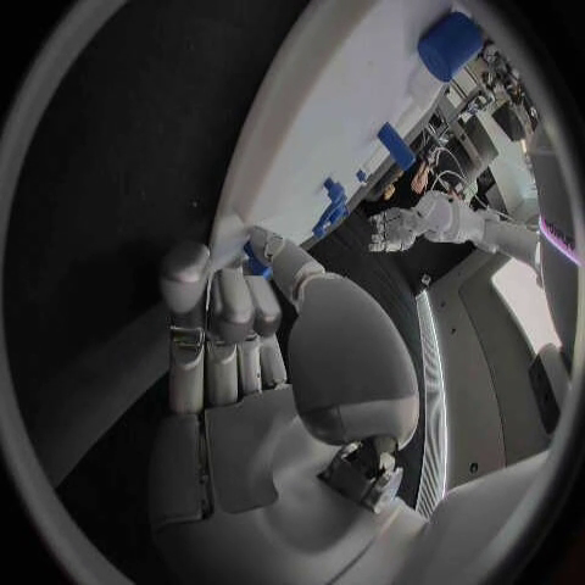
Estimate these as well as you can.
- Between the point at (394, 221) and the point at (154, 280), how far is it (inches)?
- ~19.4 inches.
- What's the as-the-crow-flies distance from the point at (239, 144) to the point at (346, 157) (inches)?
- ~3.9 inches.
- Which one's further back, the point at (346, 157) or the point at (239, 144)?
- The point at (346, 157).
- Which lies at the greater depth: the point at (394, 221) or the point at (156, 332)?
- The point at (394, 221).
